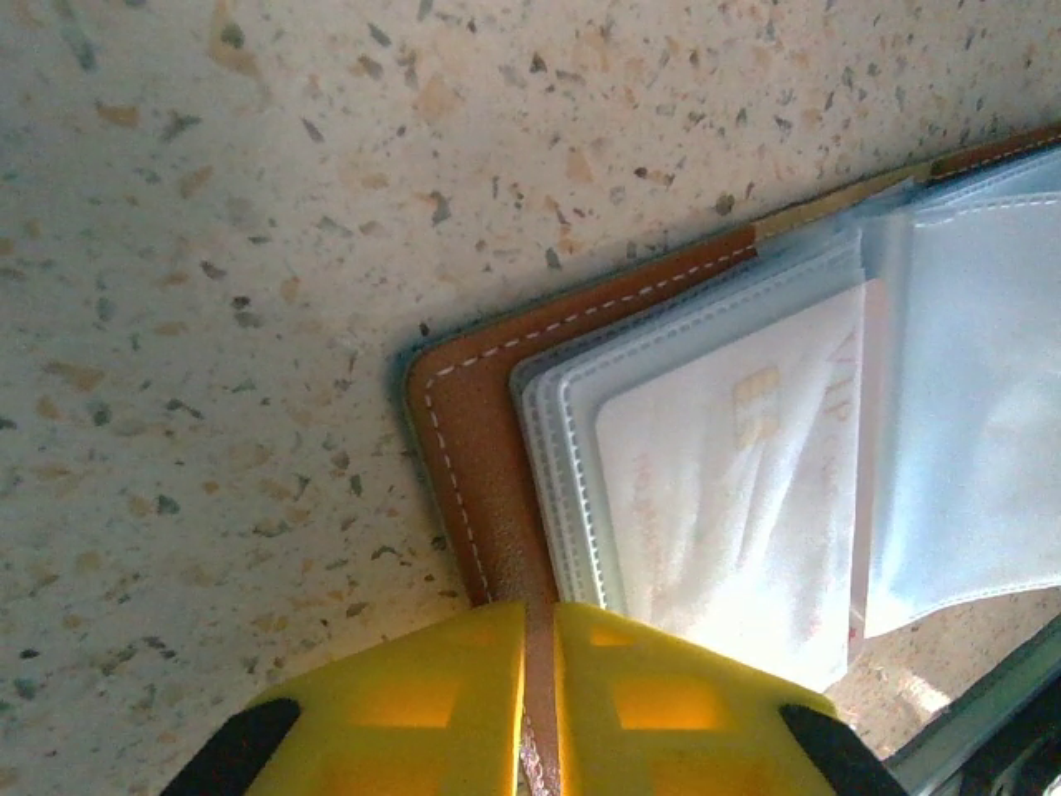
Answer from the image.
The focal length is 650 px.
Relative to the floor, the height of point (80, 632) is 0.0 cm.
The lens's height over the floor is 7.2 cm.
